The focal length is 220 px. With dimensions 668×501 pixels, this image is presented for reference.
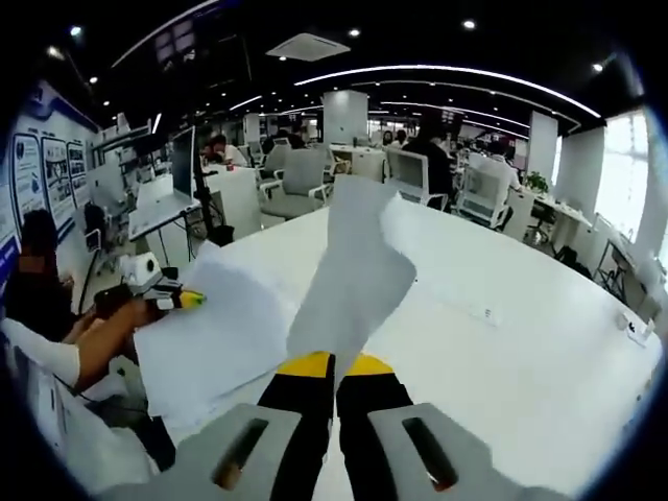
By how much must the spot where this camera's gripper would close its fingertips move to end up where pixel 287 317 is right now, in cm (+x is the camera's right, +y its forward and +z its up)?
(-10.1, 27.8, -6.9)

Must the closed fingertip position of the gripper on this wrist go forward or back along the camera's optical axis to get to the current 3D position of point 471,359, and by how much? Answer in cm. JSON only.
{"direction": "forward", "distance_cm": 17.8}

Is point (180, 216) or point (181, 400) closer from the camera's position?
point (181, 400)

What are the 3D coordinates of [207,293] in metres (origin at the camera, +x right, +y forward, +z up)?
(-0.250, 0.376, -0.080)

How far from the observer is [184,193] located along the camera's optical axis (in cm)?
61.4

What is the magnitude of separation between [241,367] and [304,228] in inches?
20.96

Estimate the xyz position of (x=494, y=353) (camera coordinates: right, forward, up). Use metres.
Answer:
(0.307, 0.307, -0.192)

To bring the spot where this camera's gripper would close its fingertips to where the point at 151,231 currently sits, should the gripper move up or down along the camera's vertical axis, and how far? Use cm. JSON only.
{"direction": "up", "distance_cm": 12.1}

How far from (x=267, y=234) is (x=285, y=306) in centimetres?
35.2

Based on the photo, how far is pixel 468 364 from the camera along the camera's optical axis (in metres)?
0.299

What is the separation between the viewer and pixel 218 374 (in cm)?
28.4

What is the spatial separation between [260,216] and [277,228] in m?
1.563

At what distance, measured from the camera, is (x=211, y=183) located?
5.596 ft

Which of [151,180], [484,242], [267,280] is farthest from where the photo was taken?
[151,180]

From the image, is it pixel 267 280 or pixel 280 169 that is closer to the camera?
pixel 267 280

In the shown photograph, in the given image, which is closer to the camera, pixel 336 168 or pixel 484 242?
pixel 484 242

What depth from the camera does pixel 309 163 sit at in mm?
2048

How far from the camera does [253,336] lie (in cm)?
36.1

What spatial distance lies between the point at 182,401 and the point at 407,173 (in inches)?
77.15

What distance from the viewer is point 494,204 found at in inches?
70.79

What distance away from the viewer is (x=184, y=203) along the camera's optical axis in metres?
0.592

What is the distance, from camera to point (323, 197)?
207.4 centimetres

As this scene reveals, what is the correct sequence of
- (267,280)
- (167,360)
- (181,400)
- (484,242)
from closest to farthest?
1. (181,400)
2. (167,360)
3. (267,280)
4. (484,242)

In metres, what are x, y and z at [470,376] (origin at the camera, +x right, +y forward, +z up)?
(0.231, 0.278, -0.209)

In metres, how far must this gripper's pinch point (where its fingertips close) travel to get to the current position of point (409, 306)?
0.345

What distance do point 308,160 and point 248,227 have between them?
0.910m

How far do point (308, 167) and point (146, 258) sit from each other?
1961 millimetres
